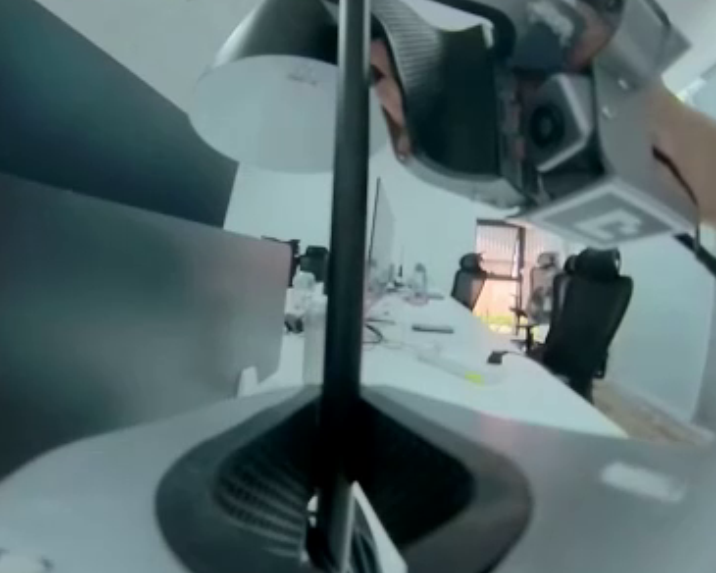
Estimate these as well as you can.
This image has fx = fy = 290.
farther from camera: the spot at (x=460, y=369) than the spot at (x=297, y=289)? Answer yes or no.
No
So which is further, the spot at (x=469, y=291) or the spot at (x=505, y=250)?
I think the spot at (x=505, y=250).
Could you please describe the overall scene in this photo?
The photo shows an office-like room with a long white table and black high-backed chairs along its right side. A dark vertical pole crosses the middle of the view, and part of a grey device with a person's hand and arm appears at the upper right. There is a bright opening to the outside at the far end of the room.
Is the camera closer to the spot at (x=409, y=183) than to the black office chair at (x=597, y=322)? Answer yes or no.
No
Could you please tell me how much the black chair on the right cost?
I'm sorry, but the chair's price can't be determined from this photo.
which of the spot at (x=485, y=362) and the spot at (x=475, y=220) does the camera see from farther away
The spot at (x=475, y=220) is further away.
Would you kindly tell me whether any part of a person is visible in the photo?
Yes, part of a person's hand and arm is visible near the top right.
